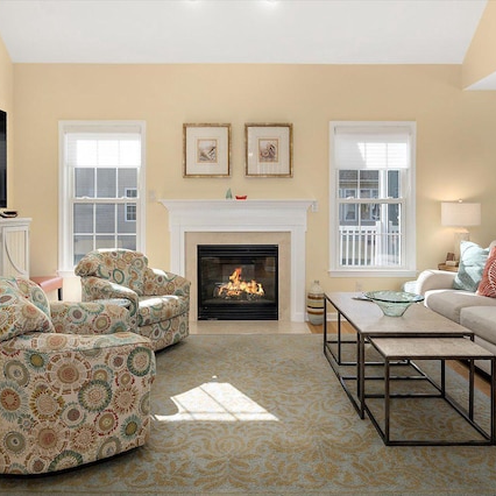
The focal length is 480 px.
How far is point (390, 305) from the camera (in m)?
3.09
